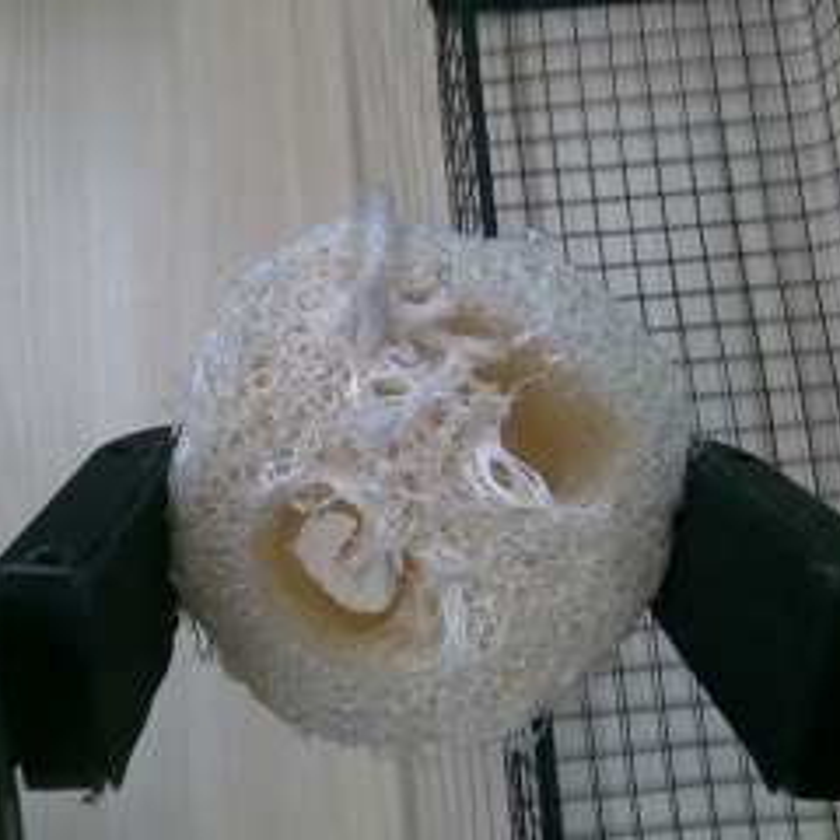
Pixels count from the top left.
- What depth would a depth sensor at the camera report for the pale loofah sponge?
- roughly 7.0 cm
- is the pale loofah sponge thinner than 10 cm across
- yes
